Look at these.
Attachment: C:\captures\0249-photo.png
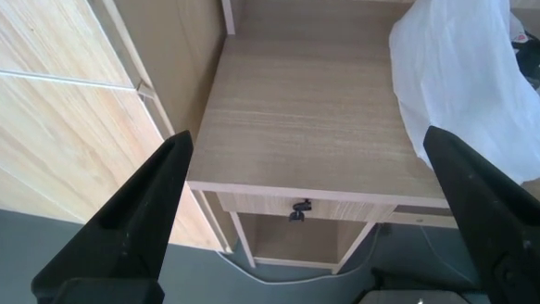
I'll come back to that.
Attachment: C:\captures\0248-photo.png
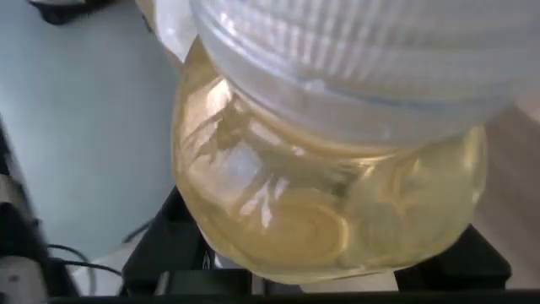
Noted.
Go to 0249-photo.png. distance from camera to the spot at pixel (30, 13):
29 cm
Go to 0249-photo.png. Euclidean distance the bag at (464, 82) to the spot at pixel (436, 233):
89 cm
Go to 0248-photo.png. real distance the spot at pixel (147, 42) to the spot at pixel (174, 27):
133 cm
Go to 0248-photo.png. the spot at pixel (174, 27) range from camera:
53 cm
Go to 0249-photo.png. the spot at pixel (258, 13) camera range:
62 cm
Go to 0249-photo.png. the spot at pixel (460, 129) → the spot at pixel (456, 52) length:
10 cm
